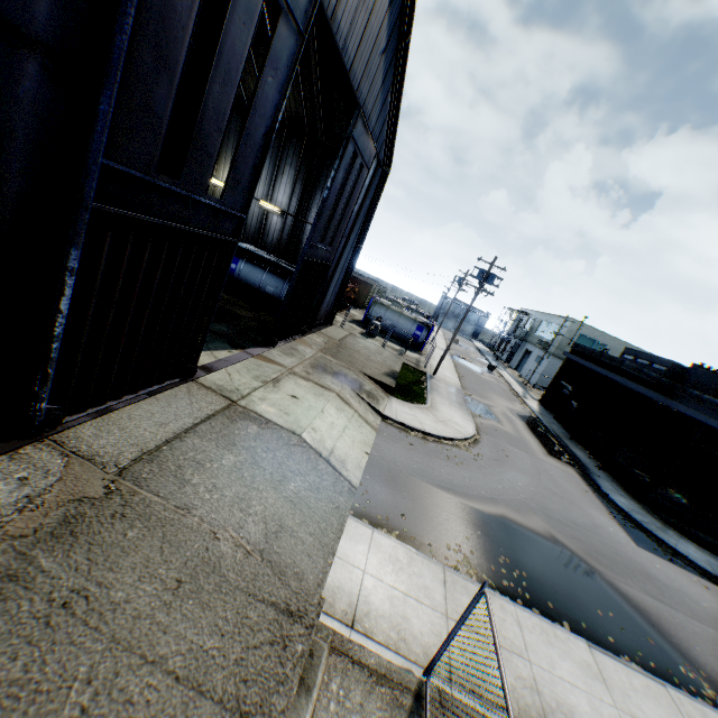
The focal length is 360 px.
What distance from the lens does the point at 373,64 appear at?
13617mm

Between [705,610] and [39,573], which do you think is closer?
[39,573]

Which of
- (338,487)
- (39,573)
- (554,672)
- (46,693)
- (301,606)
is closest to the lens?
(46,693)

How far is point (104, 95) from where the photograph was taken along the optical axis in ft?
17.1

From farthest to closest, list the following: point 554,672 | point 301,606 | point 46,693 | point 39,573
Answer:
point 554,672 > point 301,606 > point 39,573 > point 46,693

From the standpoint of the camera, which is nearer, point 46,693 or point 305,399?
point 46,693

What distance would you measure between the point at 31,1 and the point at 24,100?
1.13m

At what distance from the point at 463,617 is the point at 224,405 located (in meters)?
7.79

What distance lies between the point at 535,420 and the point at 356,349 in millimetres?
17653

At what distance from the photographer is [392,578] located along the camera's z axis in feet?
25.7

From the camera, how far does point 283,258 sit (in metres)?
25.5

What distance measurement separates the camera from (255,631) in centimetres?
520

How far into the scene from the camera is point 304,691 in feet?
17.1

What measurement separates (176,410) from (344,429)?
577 centimetres

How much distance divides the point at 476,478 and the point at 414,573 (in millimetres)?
7481

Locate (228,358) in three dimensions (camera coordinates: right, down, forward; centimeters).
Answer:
(-489, -2, 1343)

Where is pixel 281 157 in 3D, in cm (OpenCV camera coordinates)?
(-510, -1318, 2350)

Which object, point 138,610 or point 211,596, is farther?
point 211,596

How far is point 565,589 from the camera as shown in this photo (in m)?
10.5

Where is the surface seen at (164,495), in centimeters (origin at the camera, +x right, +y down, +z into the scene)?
(-362, 254, 668)

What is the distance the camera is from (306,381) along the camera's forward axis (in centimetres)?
1471

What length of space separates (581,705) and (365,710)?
4750 millimetres

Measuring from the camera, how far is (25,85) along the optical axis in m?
4.82
